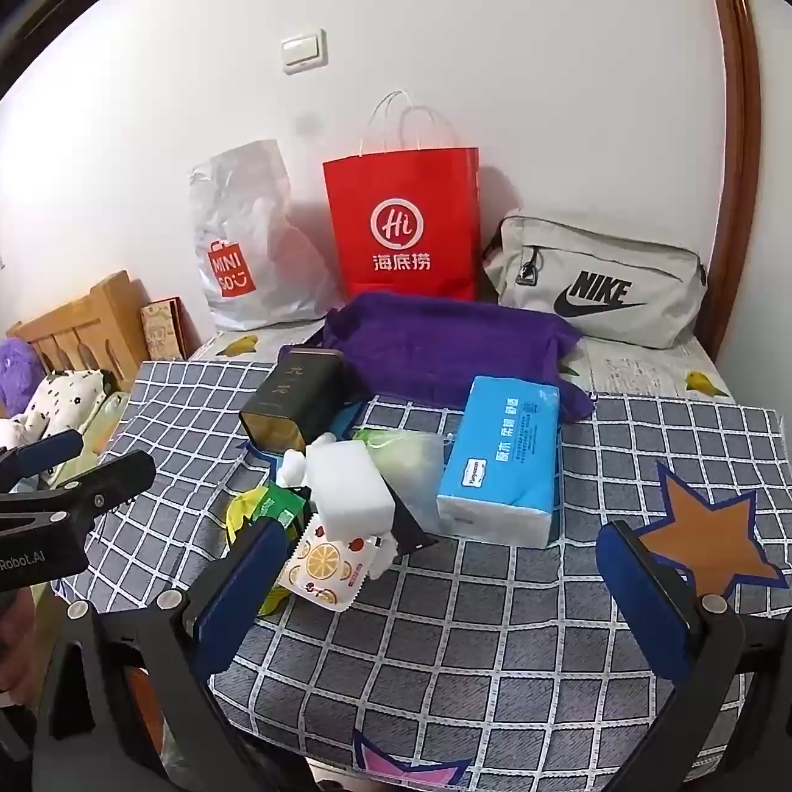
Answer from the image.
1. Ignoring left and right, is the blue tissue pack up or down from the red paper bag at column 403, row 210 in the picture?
Down.
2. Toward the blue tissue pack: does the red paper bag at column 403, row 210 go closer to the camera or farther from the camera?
Closer.
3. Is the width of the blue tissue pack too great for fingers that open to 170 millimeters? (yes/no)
No.
